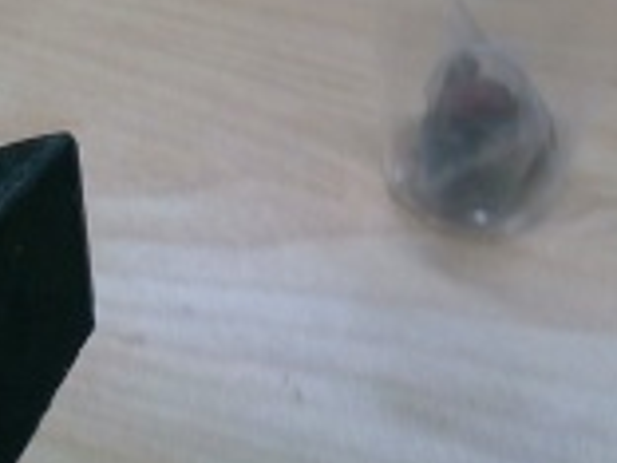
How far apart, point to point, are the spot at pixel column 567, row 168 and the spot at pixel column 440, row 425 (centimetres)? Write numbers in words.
Eight centimetres
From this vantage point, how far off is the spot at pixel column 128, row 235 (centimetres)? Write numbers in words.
Twenty-three centimetres
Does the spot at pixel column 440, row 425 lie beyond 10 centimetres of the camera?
Yep
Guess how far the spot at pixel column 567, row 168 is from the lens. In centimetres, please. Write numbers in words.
Twenty-three centimetres
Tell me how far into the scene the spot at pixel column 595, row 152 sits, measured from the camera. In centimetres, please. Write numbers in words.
Twenty-four centimetres
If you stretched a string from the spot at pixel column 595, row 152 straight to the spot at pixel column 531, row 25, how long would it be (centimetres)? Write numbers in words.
Nine centimetres
